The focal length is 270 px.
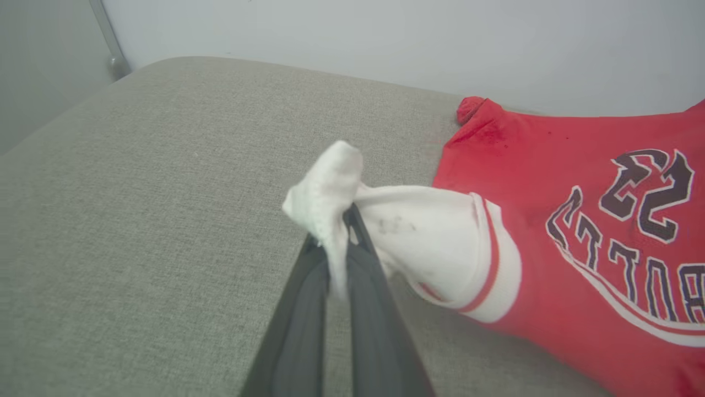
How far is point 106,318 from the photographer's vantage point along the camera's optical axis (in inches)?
5.89

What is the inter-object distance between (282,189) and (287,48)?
491 mm

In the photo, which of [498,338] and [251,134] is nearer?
[498,338]

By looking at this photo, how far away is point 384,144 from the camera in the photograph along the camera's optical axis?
0.937 ft

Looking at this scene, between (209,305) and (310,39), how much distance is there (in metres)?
0.569

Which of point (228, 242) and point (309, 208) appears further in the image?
point (228, 242)

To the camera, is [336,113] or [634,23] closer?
[336,113]

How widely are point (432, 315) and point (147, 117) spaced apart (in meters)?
0.333

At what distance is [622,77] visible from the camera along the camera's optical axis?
0.536 meters

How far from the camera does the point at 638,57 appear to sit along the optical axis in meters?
0.506

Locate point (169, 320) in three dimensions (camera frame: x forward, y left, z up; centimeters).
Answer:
(15.2, 10.4, -7.7)

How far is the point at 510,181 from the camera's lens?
246 mm

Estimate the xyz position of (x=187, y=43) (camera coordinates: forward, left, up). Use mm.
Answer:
(627, 384, 339)

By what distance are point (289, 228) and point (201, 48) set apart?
0.634 m

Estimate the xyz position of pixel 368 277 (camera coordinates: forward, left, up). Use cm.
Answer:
(6.8, -0.4, -2.3)

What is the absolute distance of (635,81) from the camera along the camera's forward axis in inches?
21.13

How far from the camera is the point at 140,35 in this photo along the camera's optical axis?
0.630 meters

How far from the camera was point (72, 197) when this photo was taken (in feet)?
0.664

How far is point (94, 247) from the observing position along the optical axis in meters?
0.177

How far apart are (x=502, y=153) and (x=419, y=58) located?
38.2 cm

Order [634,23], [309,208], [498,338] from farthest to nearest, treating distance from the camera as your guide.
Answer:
[634,23] > [498,338] > [309,208]

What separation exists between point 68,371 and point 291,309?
16.8 cm

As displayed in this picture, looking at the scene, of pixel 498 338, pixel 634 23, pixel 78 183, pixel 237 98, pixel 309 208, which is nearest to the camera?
pixel 309 208
